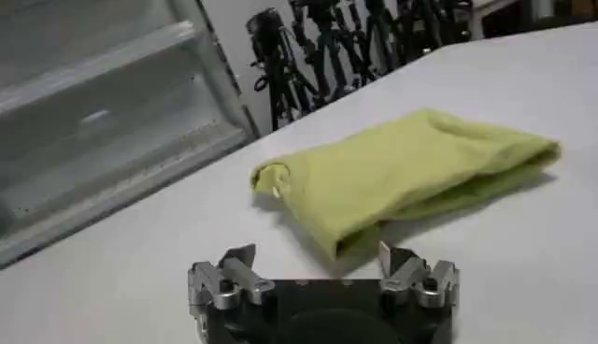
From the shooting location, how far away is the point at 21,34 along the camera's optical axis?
1092 millimetres

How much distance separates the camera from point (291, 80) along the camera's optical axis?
1145 mm

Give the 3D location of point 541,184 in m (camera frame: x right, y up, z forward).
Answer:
(0.185, -0.006, 0.234)

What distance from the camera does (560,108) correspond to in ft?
1.047

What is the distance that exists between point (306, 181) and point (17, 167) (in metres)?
1.352

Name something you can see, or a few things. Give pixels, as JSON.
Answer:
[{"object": "folded shirt", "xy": [411, 172]}]

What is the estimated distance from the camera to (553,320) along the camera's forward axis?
150 mm

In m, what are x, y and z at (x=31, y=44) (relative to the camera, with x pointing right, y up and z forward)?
(-0.970, 0.475, 1.107)

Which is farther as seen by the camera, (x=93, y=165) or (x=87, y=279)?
(x=93, y=165)

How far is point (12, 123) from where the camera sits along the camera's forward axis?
3.622ft

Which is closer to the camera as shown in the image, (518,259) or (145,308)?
(518,259)

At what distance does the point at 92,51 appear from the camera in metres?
1.181

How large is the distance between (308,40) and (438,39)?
627 mm

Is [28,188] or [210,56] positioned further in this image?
[28,188]

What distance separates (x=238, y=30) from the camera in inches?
59.40

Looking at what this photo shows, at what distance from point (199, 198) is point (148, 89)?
3.211 ft

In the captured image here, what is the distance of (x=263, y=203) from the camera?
38.0 cm

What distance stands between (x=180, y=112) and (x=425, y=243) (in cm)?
128.4
